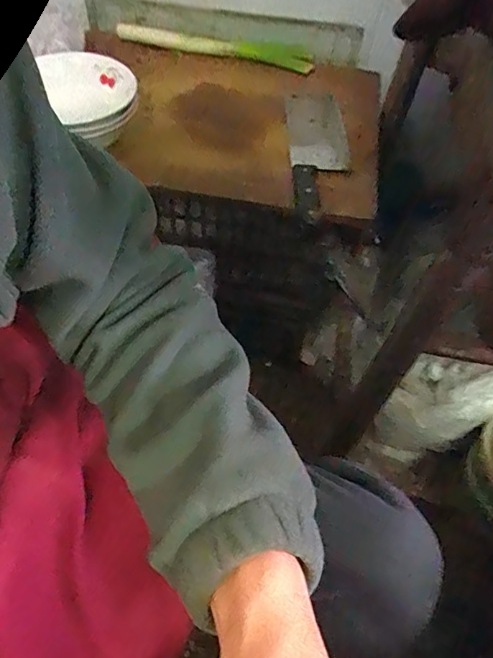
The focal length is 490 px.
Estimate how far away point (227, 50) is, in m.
0.768
